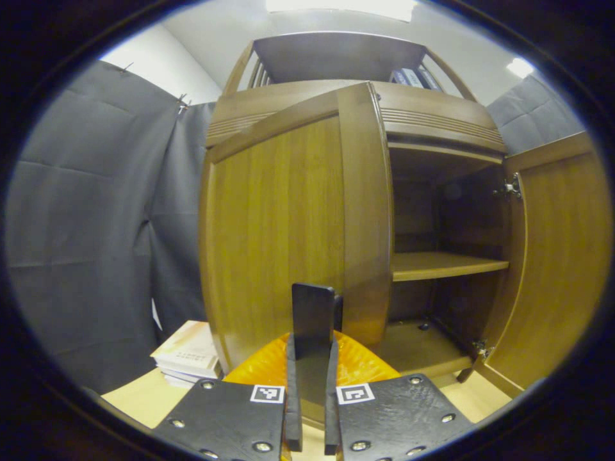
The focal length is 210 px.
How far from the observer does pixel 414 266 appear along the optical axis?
0.373 metres

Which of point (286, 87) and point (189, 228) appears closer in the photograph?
point (286, 87)

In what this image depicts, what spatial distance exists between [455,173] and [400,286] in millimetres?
470

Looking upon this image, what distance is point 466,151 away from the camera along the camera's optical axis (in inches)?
11.42

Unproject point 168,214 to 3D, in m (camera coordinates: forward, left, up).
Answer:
(0.938, 0.764, 0.101)

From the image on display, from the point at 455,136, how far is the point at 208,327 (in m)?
0.930

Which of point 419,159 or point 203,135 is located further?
point 203,135

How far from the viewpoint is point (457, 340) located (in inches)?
15.85

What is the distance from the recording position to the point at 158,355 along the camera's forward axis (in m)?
0.340

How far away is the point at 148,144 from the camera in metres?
0.844

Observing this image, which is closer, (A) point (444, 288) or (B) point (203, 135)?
(A) point (444, 288)

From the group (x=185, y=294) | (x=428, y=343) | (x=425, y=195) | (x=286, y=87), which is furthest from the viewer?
(x=185, y=294)

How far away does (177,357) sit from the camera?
0.360 meters

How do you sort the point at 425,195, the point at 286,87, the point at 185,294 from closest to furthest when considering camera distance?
the point at 286,87 → the point at 425,195 → the point at 185,294

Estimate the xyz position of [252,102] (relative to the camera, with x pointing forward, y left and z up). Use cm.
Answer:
(33.3, 11.3, 30.0)

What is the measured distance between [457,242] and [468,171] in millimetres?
251

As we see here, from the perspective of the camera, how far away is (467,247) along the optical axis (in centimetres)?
46.0

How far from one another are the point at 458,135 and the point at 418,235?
441mm

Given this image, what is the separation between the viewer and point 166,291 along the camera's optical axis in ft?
2.916

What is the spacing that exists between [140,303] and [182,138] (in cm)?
114.0

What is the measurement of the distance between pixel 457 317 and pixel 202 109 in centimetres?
190.3

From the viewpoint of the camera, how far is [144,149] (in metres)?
0.820

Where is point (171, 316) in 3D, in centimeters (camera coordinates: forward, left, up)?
(87.6, 77.1, -54.8)
